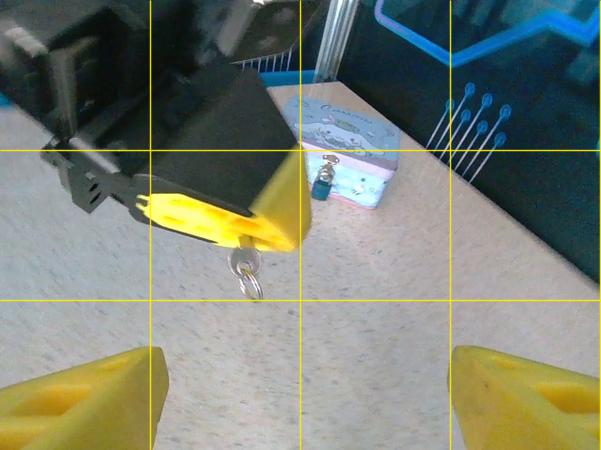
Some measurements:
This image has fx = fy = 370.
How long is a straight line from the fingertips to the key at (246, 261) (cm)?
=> Measured from the fingertips, the key at (246, 261) is 5.9 cm away.
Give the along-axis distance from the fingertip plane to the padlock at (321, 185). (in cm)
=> For the fingertips to be even with the padlock at (321, 185), the arm must advance 41.4 cm.
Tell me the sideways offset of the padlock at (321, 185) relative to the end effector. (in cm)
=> The side-to-side move that centers the gripper on the padlock at (321, 185) is 2.4 cm to the right.
